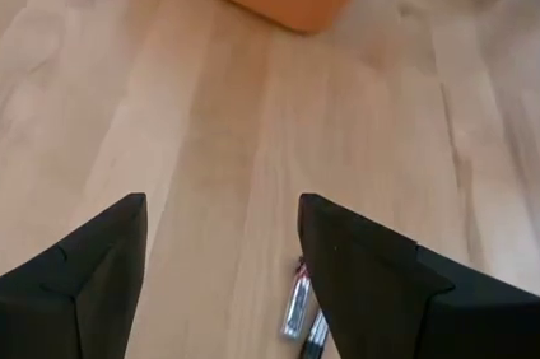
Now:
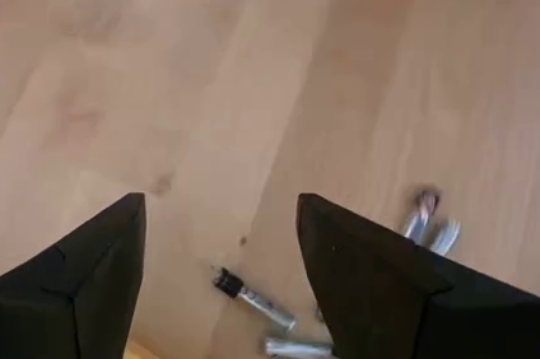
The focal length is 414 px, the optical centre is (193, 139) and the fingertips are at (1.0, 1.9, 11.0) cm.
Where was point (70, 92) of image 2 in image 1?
out of view
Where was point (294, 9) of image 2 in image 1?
[162, 113]
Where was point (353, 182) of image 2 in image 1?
[233, 262]
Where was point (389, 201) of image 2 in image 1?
[271, 278]
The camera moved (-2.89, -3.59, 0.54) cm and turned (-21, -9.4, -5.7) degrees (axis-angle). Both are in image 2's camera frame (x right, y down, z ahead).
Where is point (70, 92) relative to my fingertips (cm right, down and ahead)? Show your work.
Same point in image 1: out of view, so can't triangulate
Estimated depth ≈ 21.7 cm
Right of the camera = (x - centre x) · depth / focal length = (70 - 193) · 21.7 / 414 = -6.4 cm
Down from the camera = (y - centre y) · depth / focal length = (92 - 139) · 21.7 / 414 = -2.5 cm
Offset = (right, down, depth) - fingertips = (-6.4, -2.5, 21.7) - (1.0, 1.9, 11.0) = (-7.4, -4.4, 10.7) cm
Would the fingertips close on that exact spot? no
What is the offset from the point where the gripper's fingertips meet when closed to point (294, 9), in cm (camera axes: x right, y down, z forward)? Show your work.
Same point in image 1: (162, 113)
Lens distortion: small
Without the rotation = (162, 113) rotated by (21, 9.4, 5.7) degrees = (242, -51)
Shift in y = -51 - 9 = -60 px
Pixels from centre = -51 - 139 = -190 px
Depth = (focal length · move down - pixels from centre · move ahead) / shift = (414 · (-3.59) - (-190) · 0.54) / (-60) = (-1486.26 - (-102.6)) / (-60) = -1383.66 / (-60) = 23.1 cm
Right of the camera = (x - centre x) · depth / focal length = (294 - 193) · 23.1 / 414 = 5.6 cm
Down from the camera = (y - centre y) · depth / focal length = (9 - 139) · 23.1 / 414 = -7.3 cm
Offset = (right, down, depth) - fingertips = (5.6, -7.3, 23.1) - (1.0, 1.9, 11.0) = (4.6, -9.2, 12.1) cm
Would the fingertips close on that exact spot? no
